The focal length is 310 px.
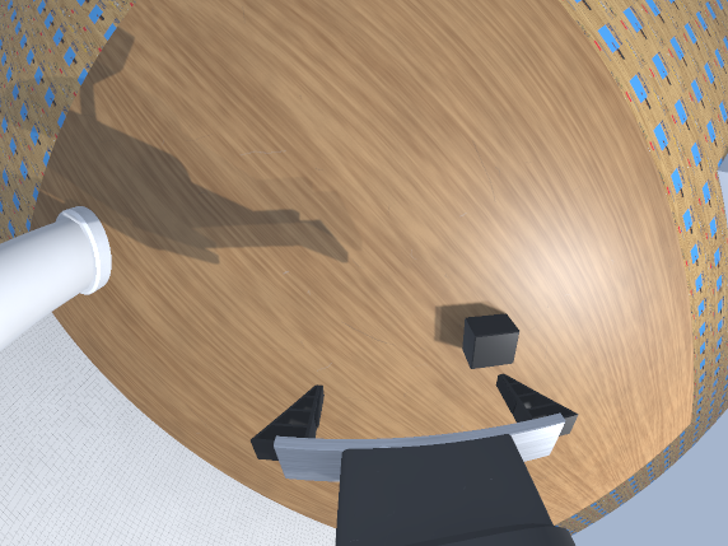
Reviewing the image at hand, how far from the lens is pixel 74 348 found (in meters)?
0.35

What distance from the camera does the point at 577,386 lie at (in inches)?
10.70

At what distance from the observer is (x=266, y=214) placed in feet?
0.71

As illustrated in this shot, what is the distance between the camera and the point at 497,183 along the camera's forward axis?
0.661ft

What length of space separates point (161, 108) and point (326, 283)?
0.20 m

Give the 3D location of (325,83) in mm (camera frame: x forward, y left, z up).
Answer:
(181, 28, 128)

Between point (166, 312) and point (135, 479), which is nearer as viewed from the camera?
point (166, 312)

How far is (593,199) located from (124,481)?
667mm

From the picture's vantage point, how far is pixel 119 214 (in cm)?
21.7

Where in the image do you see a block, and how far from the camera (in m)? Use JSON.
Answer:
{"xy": [489, 340], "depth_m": 0.214}

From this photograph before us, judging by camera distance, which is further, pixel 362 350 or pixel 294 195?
pixel 362 350

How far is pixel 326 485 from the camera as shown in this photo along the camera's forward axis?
0.34m

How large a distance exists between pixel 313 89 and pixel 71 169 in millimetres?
266

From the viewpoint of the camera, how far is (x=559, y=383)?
0.27 metres

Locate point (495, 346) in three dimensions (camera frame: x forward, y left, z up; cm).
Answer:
(21.6, -10.0, -5.7)

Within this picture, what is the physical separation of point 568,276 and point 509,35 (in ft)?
0.67

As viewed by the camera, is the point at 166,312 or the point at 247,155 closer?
the point at 247,155

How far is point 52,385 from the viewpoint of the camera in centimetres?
27.7
